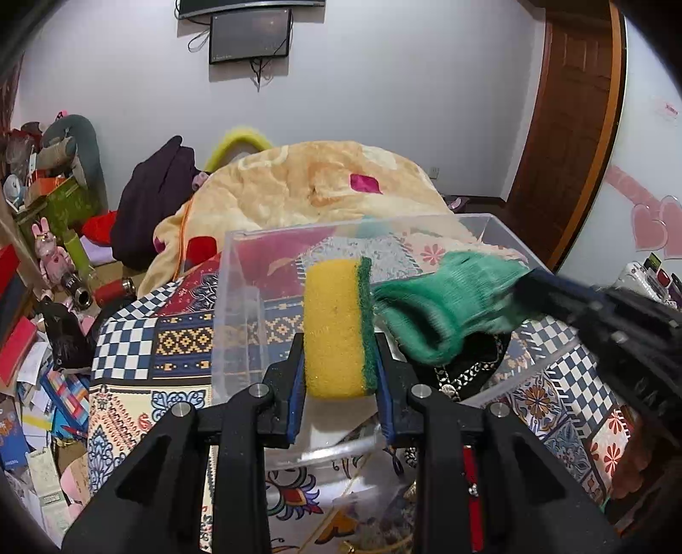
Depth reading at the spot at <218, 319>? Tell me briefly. The spot at <218, 319> sits about 5.0 inches away.
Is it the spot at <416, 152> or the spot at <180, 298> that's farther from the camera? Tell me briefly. The spot at <416, 152>, I'd say.
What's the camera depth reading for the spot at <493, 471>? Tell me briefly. Estimated at 1.8 inches.
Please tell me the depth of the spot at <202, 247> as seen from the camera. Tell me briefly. That's 19.3 inches.
